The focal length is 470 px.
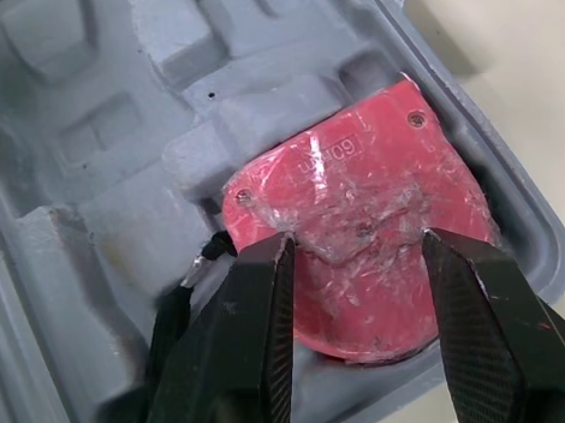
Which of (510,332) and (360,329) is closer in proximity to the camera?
(510,332)

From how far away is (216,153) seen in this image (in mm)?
121

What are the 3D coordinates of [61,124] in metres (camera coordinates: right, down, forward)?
(-0.061, -0.024, 0.134)

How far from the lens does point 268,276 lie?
0.076 metres

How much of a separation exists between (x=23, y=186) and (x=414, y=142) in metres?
0.102

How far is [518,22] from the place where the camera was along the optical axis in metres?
0.125

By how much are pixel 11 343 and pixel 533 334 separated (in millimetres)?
111

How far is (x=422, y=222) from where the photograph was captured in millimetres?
100

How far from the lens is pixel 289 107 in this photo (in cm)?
11.9

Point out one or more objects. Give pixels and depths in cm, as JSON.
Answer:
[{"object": "flat red tape measure", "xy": [364, 189], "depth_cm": 10.4}]

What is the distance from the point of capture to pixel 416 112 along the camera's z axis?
108 millimetres

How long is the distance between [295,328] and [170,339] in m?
0.031

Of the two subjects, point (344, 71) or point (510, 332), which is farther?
point (344, 71)

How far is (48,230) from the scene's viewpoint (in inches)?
4.86

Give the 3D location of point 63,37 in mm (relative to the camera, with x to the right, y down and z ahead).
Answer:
(-64, -51, 141)

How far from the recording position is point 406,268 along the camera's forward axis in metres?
0.099

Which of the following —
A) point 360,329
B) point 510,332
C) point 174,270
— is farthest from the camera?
point 174,270

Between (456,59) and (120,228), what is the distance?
0.099 m
